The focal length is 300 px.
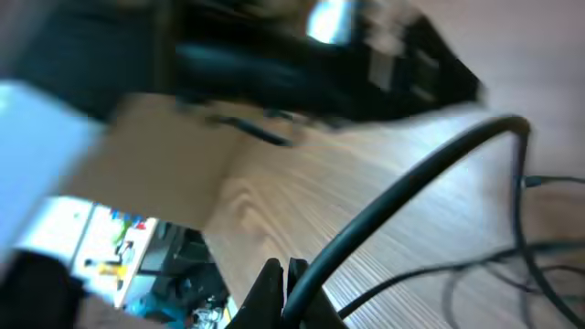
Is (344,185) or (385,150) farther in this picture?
(344,185)

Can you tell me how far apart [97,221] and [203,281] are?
89.9 cm

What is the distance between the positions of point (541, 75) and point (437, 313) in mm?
284

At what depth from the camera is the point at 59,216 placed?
5.628 ft

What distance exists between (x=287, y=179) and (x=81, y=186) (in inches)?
21.92

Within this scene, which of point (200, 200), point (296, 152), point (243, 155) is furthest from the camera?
point (200, 200)

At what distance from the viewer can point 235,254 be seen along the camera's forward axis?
0.733m

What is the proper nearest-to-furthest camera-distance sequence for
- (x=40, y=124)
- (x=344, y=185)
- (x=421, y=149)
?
(x=40, y=124)
(x=421, y=149)
(x=344, y=185)

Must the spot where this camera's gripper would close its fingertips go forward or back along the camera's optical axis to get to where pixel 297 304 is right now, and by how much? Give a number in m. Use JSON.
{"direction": "back", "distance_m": 0.032}

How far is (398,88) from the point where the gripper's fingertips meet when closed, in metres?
0.128

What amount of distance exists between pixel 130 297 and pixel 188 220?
1804mm

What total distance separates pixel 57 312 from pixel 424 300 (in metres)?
0.375

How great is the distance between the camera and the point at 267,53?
18.9cm

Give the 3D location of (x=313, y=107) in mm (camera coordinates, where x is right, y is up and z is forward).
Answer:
(16, 39, 205)

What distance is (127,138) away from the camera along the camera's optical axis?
0.786m

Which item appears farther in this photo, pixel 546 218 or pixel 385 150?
pixel 385 150

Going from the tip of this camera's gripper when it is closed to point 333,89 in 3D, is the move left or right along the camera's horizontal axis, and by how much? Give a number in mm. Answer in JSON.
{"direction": "right", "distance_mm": 29}

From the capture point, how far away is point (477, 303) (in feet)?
0.989

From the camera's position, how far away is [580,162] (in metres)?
0.271

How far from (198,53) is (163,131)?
70.5 cm

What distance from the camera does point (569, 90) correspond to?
0.294 meters

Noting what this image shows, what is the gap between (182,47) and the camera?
0.177m

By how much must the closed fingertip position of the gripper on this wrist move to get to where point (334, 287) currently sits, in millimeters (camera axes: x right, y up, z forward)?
(69, -156, 361)

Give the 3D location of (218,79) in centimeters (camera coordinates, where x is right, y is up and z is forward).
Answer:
(-4.6, 5.4, 18.9)

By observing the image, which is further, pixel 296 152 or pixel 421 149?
pixel 296 152

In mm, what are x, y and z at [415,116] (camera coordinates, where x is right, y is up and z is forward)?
(76, 28, 177)

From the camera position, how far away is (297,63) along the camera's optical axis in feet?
0.628
